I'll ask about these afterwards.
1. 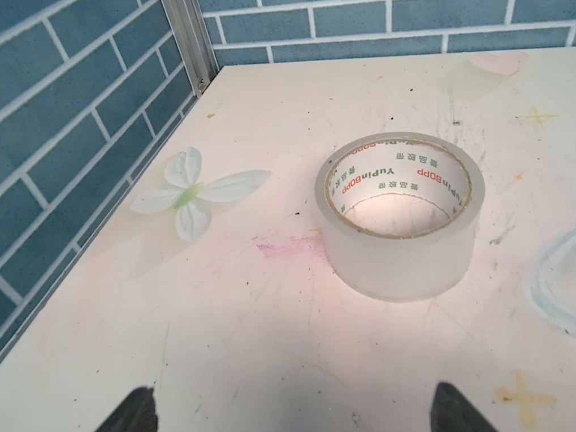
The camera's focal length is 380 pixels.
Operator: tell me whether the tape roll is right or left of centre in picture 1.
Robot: Right
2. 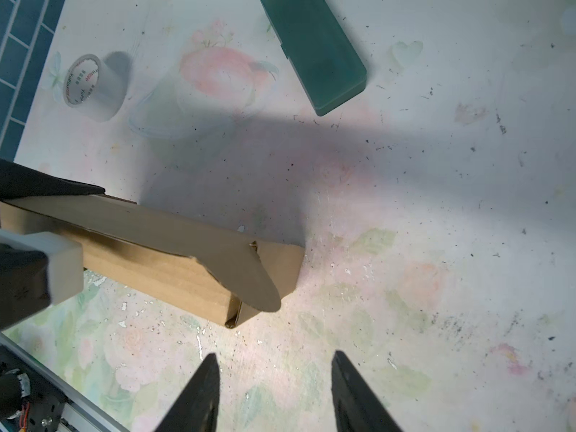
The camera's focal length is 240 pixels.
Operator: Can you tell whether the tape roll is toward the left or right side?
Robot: Left
